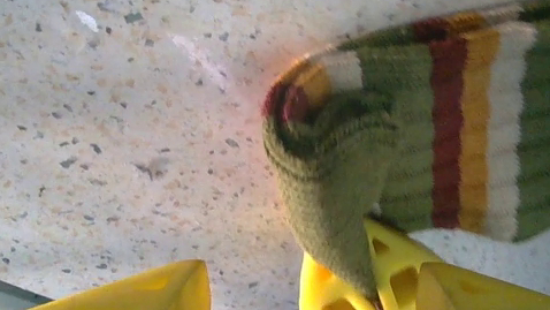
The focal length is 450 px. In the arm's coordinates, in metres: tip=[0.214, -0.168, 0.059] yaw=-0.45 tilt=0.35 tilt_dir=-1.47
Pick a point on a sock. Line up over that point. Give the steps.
Sock: pixel (483, 121)
Going straight down, the gripper lands at: (295, 200)
Offset right in the picture ≈ 0.057 m
Offset up in the picture ≈ 0.000 m
Picture right, in the arm's axes = (cos(yaw), sin(yaw)) = (cos(-0.45), sin(-0.45)) = (0.900, -0.435)
Picture up, in the arm's axes = (-sin(yaw), cos(yaw)) = (0.435, 0.900)
Move = offset right · picture right + offset up · picture up = 0.057 · (0.900, -0.435) + 0.000 · (0.435, 0.900) = (0.051, -0.025) m
New position = tip + move = (0.214, -0.168) + (0.051, -0.025) = (0.265, -0.193) m
Length of the move = √(0.051² + (-0.025)²) = 0.057 m
Lined up to begin with (within 0.02 m)? 0.057 ≥ 0.02, so no
